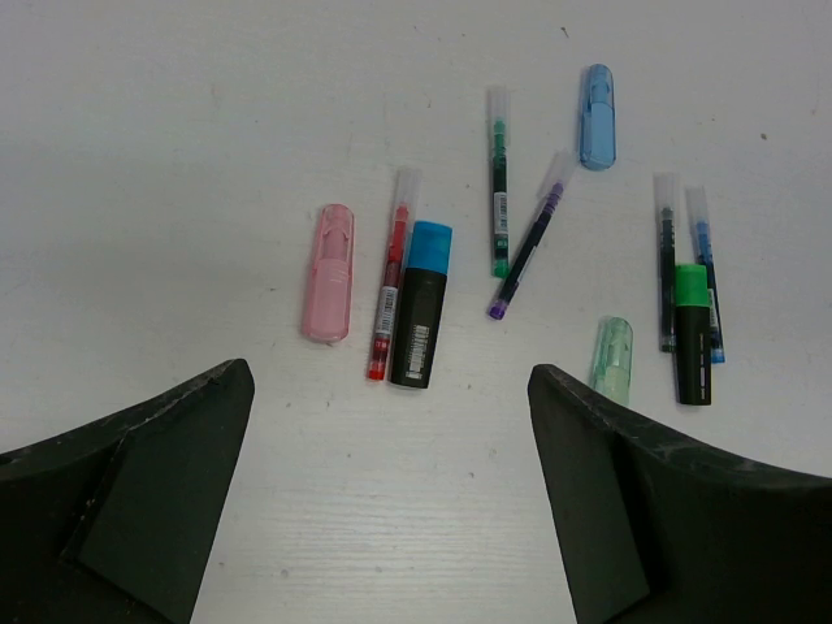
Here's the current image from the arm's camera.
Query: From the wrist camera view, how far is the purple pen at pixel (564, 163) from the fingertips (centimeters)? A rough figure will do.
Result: about 29 centimeters
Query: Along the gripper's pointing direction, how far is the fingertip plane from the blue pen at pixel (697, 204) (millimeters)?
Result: about 250 millimeters
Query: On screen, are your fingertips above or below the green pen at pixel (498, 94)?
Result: below
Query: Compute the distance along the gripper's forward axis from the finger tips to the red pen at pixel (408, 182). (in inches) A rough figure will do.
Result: about 8 inches
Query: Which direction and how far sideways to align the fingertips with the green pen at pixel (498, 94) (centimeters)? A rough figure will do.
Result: right: 7 centimeters
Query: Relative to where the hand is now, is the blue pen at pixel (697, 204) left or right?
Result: right
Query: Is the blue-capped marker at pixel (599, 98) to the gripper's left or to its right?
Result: right
